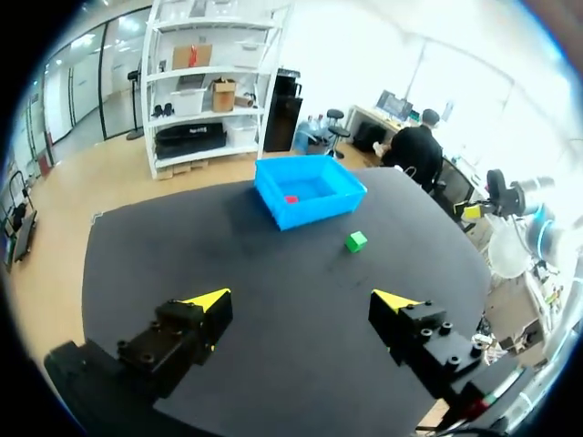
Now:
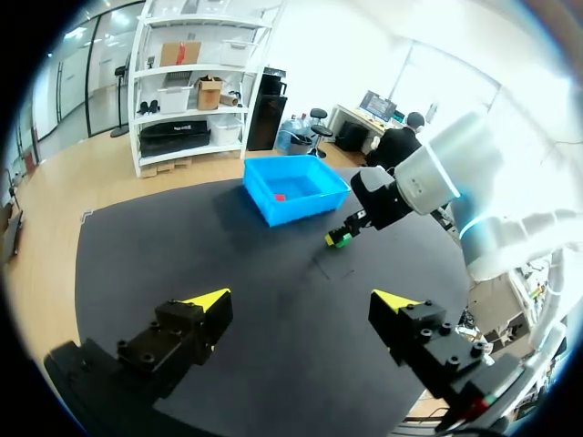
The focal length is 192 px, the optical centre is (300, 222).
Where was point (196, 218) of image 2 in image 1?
[206, 220]
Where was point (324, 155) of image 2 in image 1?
[342, 156]
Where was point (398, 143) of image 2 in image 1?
[414, 141]
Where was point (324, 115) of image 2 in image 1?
[341, 115]
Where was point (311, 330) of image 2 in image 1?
[317, 337]
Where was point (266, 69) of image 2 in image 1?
[280, 70]
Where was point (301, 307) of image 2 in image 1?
[308, 312]
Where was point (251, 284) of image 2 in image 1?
[258, 287]
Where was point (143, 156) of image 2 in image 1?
[159, 158]
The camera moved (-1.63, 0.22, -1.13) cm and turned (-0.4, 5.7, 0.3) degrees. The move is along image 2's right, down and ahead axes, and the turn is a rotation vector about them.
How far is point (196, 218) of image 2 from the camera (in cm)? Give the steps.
Match in image 1: (206, 220)
Lens distortion: too large to triangulate
Depth by eye: about 35.7 cm
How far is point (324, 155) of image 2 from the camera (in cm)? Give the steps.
Match in image 1: (342, 156)
Lens distortion: small
Without the rotation = (342, 156) rotated by (0.4, -5.7, -0.3) degrees = (322, 155)
Shift in x = 322 - 324 = -2 px, too small to triangulate
Depth by eye: about 255.3 cm
